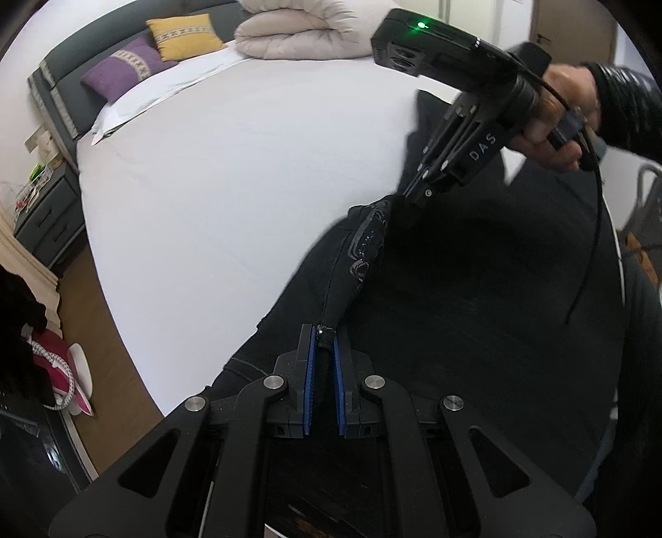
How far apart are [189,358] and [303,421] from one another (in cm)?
19.1

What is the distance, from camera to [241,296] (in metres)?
0.237

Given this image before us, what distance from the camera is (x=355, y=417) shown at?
0.069 m

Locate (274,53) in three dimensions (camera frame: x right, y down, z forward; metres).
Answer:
(-0.211, -0.852, 0.716)

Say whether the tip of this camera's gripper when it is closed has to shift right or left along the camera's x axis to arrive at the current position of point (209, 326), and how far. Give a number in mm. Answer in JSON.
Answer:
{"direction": "left", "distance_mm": 114}

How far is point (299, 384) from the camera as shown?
0.082 metres

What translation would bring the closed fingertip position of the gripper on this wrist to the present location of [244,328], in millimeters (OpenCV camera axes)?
(-76, 18, 91)

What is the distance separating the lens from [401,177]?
0.312 m

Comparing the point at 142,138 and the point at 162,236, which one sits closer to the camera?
the point at 162,236

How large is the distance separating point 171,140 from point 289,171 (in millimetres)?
336

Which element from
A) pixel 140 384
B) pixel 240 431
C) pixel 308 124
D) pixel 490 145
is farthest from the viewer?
pixel 308 124

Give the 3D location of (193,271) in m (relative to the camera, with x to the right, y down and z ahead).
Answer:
(-0.149, 0.000, 0.254)

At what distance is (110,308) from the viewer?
9.21 inches

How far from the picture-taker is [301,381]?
0.083 meters

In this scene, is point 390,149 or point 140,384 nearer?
point 140,384

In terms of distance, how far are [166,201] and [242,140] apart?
0.168 meters

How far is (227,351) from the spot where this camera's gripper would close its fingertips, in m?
0.128

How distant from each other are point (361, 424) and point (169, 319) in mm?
237

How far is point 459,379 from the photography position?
14.0cm

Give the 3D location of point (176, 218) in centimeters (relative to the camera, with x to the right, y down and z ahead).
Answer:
(-20.4, -7.1, 29.7)

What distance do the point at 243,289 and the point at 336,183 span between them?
0.566ft

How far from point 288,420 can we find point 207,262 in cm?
23.3

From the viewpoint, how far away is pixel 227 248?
0.267 m

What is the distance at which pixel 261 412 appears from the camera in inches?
2.55

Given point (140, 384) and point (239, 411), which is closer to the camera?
point (239, 411)

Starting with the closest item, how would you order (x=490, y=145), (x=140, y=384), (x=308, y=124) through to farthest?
(x=490, y=145)
(x=140, y=384)
(x=308, y=124)

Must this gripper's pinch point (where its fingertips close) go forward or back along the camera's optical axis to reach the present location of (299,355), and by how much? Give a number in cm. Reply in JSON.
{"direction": "back", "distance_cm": 3.4}
